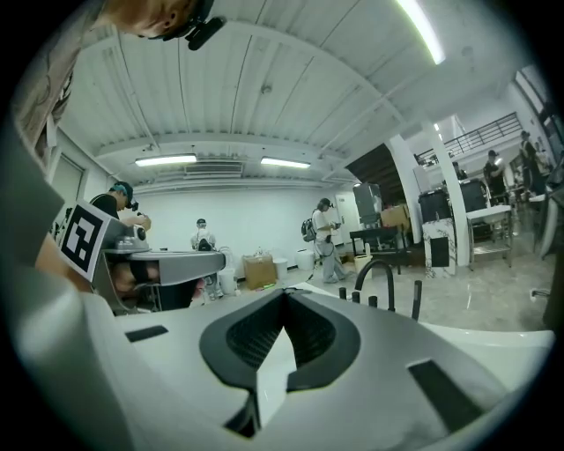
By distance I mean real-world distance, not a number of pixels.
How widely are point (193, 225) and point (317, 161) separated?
364.4 centimetres

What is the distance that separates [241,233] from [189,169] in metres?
1.974

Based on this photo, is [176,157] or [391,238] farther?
[391,238]

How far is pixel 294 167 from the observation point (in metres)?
3.620

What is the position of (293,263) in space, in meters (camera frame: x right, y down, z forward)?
(0.303, 1.214, 3.830)

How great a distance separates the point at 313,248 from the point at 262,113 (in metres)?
3.771

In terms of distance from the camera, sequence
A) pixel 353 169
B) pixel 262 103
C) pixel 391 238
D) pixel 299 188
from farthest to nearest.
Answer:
pixel 299 188 > pixel 353 169 > pixel 391 238 > pixel 262 103

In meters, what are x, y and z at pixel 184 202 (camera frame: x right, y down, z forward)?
(-2.505, -0.529, 2.934)

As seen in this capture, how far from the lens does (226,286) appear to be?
2.320 m

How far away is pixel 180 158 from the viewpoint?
6.026 ft

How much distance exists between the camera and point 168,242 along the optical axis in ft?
8.707

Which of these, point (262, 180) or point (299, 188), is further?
point (299, 188)

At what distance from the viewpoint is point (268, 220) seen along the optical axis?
374.1 centimetres

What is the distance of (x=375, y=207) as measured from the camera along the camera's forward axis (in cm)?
282.4

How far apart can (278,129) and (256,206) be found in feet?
6.893

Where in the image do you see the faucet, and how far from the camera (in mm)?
[391,287], 425 mm

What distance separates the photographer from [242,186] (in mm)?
3560

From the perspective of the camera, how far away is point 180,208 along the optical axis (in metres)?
2.873
